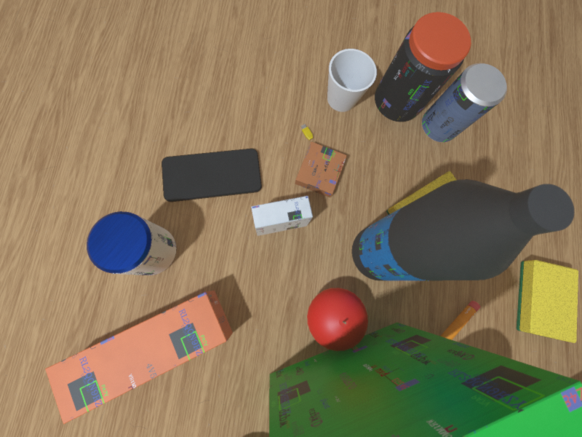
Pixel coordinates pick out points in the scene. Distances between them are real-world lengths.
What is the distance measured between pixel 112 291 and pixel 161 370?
150 mm

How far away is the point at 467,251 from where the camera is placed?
0.241 m

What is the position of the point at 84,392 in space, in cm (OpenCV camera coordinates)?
(-24.5, 20.6, 37.3)

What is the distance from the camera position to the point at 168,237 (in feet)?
1.468

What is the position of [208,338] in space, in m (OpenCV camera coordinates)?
(-0.103, 0.150, 0.394)

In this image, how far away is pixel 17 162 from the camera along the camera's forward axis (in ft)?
1.601

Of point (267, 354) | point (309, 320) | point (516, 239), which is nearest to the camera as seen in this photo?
point (516, 239)

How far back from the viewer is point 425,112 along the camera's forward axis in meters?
0.538

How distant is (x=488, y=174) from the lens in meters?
0.537

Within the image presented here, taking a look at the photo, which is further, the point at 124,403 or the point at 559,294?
the point at 559,294

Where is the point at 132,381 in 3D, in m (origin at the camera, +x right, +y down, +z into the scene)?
(-0.191, 0.195, 0.378)

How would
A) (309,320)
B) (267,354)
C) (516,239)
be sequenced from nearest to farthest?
(516,239)
(309,320)
(267,354)

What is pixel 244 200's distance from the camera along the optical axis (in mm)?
500

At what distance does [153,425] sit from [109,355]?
0.426 ft

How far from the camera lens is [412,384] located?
10.56 inches

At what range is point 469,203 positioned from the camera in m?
0.238

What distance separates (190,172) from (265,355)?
0.982ft

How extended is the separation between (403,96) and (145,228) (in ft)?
1.337

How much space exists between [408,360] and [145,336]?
307 mm

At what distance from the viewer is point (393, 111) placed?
51.4 centimetres

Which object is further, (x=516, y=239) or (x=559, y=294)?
(x=559, y=294)

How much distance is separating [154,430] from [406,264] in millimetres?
402

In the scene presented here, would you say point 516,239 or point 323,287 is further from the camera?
point 323,287
